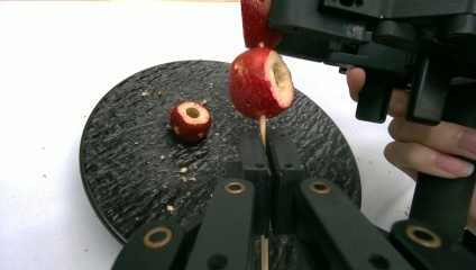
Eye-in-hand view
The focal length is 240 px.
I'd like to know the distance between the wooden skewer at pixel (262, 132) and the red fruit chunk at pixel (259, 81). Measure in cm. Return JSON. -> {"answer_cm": 2.1}
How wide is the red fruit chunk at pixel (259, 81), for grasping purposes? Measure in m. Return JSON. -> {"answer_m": 0.023}
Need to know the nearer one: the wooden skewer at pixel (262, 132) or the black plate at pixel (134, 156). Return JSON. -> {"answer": "wooden skewer"}
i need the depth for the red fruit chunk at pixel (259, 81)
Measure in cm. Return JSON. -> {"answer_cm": 8.2}
